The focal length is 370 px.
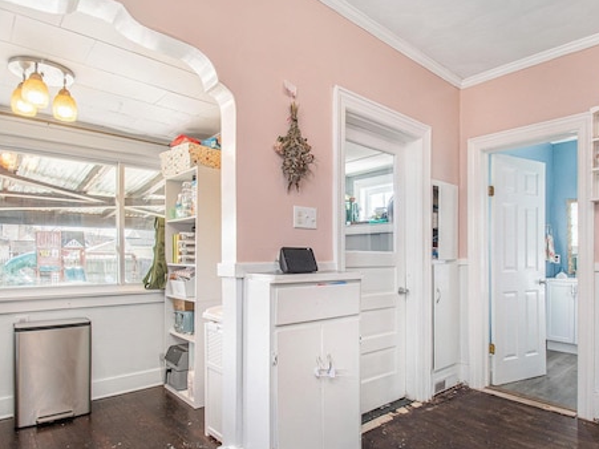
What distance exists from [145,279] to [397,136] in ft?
8.66

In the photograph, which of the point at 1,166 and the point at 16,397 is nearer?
the point at 16,397

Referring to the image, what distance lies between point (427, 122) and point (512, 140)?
735 mm

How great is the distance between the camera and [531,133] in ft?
9.32

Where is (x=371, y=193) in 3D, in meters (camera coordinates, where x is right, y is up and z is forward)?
(0.58, 0.24, 2.90)

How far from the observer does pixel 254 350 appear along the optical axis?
182 centimetres

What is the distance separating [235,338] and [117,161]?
2.56 metres

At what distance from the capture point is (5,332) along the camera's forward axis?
3011 mm

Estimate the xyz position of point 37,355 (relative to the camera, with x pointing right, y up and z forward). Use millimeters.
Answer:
(-1904, -975, 2873)

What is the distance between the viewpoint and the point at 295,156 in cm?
208

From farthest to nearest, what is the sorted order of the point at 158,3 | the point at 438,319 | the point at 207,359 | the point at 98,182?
the point at 98,182 → the point at 438,319 → the point at 207,359 → the point at 158,3

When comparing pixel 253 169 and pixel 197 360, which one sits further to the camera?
pixel 197 360

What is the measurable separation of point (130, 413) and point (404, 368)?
2169 millimetres

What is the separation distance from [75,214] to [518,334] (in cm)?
422

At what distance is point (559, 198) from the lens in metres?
4.72

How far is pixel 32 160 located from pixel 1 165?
0.67ft

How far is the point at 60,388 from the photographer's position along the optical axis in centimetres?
288

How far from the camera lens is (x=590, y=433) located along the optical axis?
2179 millimetres

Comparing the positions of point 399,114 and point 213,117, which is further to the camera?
point 213,117

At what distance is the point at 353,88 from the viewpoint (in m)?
2.49

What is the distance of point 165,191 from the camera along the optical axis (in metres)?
3.56

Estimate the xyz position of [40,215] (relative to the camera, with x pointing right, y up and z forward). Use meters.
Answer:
(-2.18, 0.06, 3.40)

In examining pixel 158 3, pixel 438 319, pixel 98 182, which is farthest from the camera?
pixel 98 182
